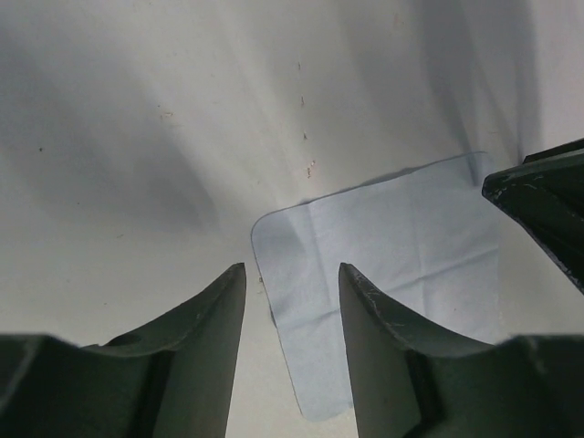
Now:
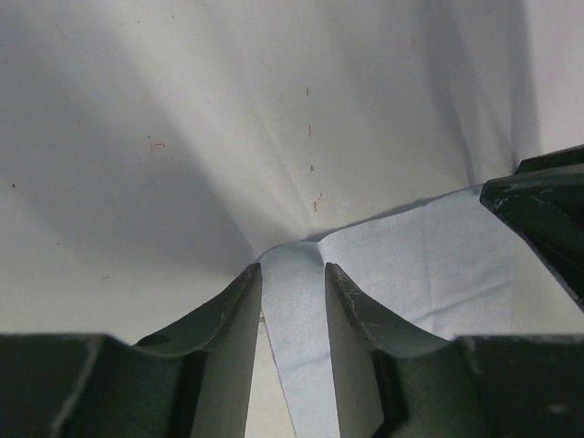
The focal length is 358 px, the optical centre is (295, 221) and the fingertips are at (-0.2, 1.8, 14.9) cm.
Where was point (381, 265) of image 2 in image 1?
[372, 230]
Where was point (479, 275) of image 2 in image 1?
[466, 242]
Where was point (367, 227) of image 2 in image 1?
[357, 193]
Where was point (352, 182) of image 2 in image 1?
[343, 150]
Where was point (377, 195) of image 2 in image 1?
[367, 163]
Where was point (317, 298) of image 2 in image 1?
[310, 261]
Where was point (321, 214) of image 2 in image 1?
[314, 180]
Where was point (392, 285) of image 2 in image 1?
[383, 250]
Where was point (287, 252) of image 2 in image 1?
[283, 217]
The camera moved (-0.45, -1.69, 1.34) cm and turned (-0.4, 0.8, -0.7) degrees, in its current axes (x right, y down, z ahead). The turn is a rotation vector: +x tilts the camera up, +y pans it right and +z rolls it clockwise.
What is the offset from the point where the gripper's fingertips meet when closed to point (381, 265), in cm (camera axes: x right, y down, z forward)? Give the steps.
Match in image 1: (372, 230)
Lens distortion: small
Without the rotation = (372, 230) rotated by (0.4, -0.8, 0.7) degrees = (367, 228)
Parallax in y = 228 − 265 = -37 px
Pixels from centre = 228 − 221 = 7 px
Depth = (focal length × move down − pixels from centre × move ahead) ÷ parallax = (358 × (-1.69) − 7 × 1.34) ÷ (-37) = (-605.02 − 9.38) ÷ (-37) = -614.4 ÷ (-37) = 16.6 cm
Right of the camera = (x − centre x) × depth ÷ focal length = (381 − 295) × 16.6 ÷ 358 = 4.0 cm
Down from the camera = (y − centre y) × depth ÷ focal length = (265 − 221) × 16.6 ÷ 358 = 2.0 cm
From the fingertips = (right, down, depth) − fingertips = (4.0, 2.0, 16.6) − (-0.2, 1.8, 14.9) = (4.2, 0.2, 1.7) cm
Is that point where the fingertips would close? maybe
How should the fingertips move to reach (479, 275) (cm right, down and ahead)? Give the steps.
Match in image 1: (466, 242)
Lens distortion: small
Without the rotation = (466, 242) rotated by (0.4, -0.8, 0.7) degrees = (460, 241)
Parallax in y = 241 − 275 = -34 px
Pixels from centre = 241 − 221 = 20 px
Depth = (focal length × move down − pixels from centre × move ahead) ÷ parallax = (358 × (-1.69) − 20 × 1.34) ÷ (-34) = (-605.02 − 26.8) ÷ (-34) = -631.82 ÷ (-34) = 18.6 cm
Right of the camera = (x − centre x) × depth ÷ focal length = (479 − 295) × 18.6 ÷ 358 = 9.6 cm
Down from the camera = (y − centre y) × depth ÷ focal length = (275 − 221) × 18.6 ÷ 358 = 2.8 cm
From the fingertips = (right, down, depth) − fingertips = (9.6, 2.8, 18.6) − (-0.2, 1.8, 14.9) = (9.8, 1.0, 3.7) cm
Is that point where the fingertips would close? no
